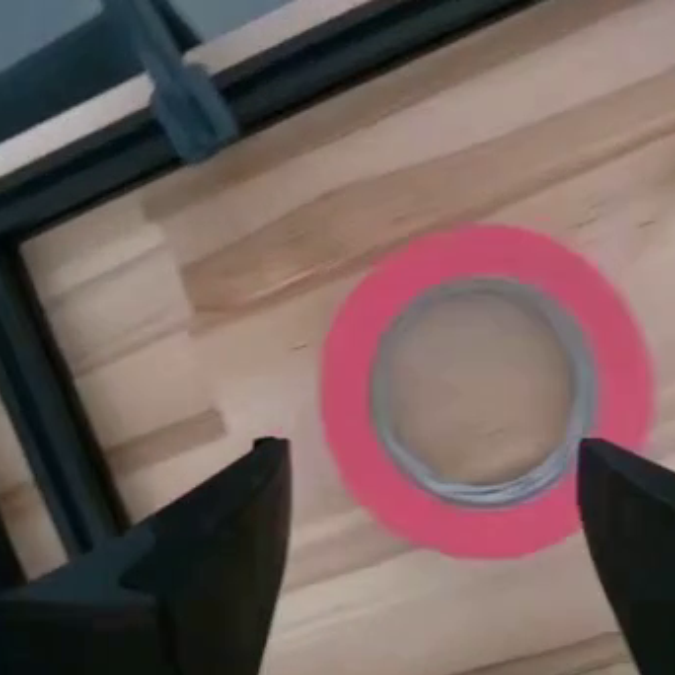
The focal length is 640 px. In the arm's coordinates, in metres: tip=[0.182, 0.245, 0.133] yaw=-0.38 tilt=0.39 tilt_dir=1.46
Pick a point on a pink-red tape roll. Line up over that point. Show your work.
Pink-red tape roll: at (486, 387)
Going straight down, the gripper lands at: (449, 421)
Gap right in the image: about 0.014 m
Gap up in the image: about 0.013 m
Image right, in the arm's axes = (cos(yaw), sin(yaw)) = (cos(-0.38), sin(-0.38)) = (0.929, -0.371)
Image up, in the arm's axes = (-sin(yaw), cos(yaw)) = (0.371, 0.929)
Move = gap right * image right + gap up * image up = 0.014 * (0.929, -0.371) + 0.013 * (0.371, 0.929) = (0.018, 0.007) m
Goal = tip + move = (0.182, 0.245) + (0.018, 0.007) = (0.200, 0.252) m
Length of the move = sqrt(0.018^2 + 0.007^2) = 0.019 m
Already lined up (within 0.02 m)? 0.019 < 0.02, so yes
